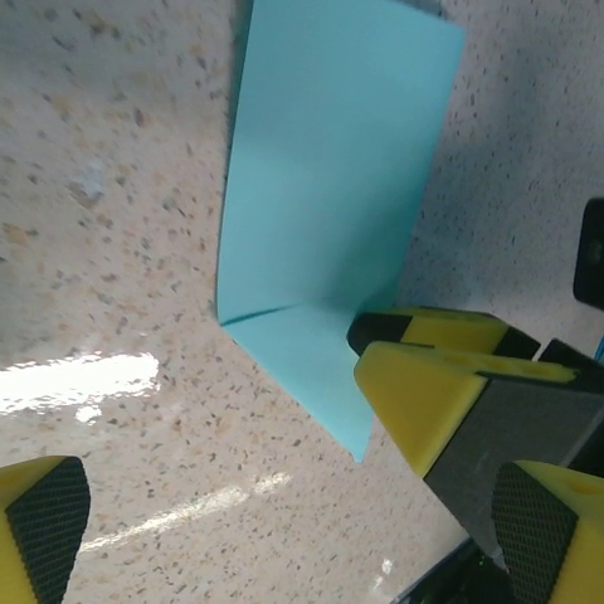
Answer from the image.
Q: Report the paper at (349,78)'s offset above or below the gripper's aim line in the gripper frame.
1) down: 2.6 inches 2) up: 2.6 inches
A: 2) up: 2.6 inches
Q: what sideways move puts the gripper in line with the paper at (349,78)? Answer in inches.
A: right: 0.7 inches
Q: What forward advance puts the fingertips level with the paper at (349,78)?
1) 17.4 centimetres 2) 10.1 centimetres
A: 2) 10.1 centimetres
